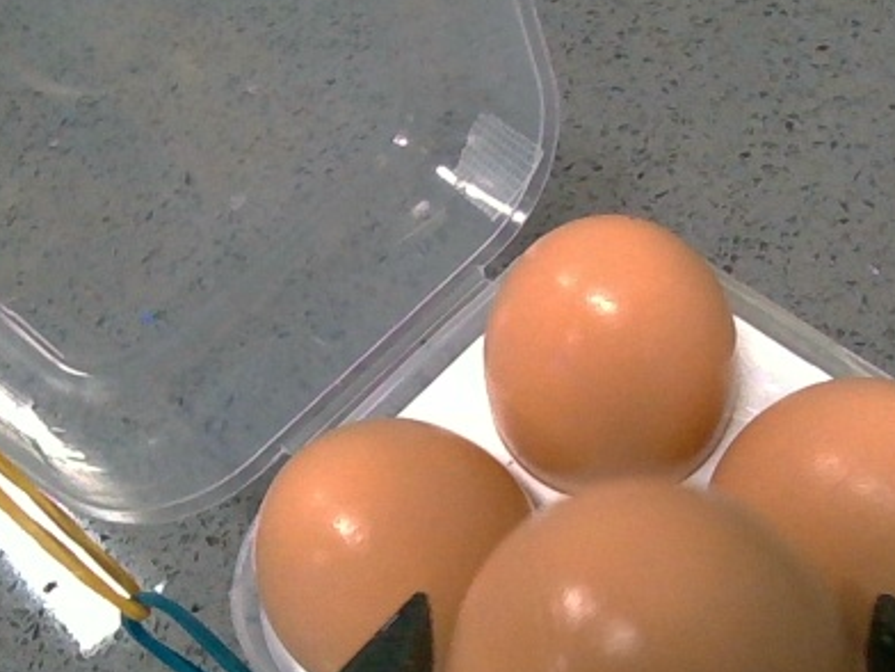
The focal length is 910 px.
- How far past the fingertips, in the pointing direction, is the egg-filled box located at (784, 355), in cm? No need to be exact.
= 5
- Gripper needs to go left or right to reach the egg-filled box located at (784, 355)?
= right
